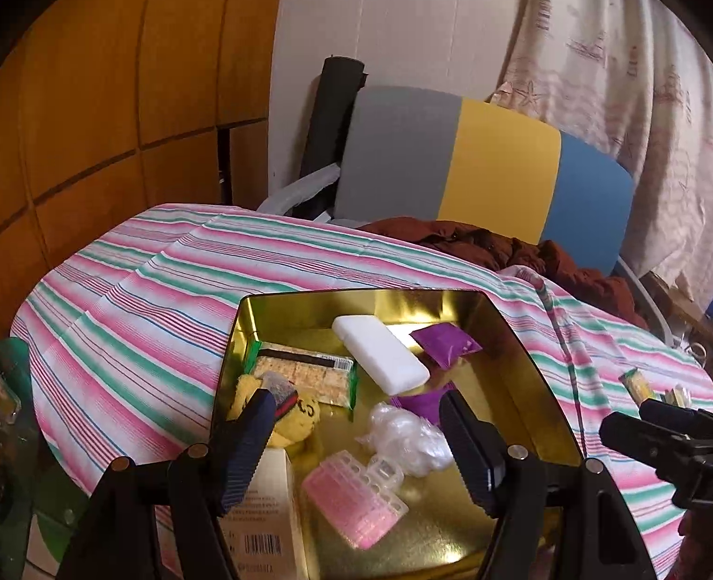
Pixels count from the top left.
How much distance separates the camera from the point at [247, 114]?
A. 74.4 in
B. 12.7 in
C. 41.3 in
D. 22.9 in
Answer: C. 41.3 in
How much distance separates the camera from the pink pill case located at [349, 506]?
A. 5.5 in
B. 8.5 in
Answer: A. 5.5 in
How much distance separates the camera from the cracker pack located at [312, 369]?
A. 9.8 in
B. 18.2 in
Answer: A. 9.8 in
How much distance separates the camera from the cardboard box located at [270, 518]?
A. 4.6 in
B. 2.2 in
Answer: A. 4.6 in
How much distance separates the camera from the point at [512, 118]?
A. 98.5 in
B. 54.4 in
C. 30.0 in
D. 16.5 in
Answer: C. 30.0 in
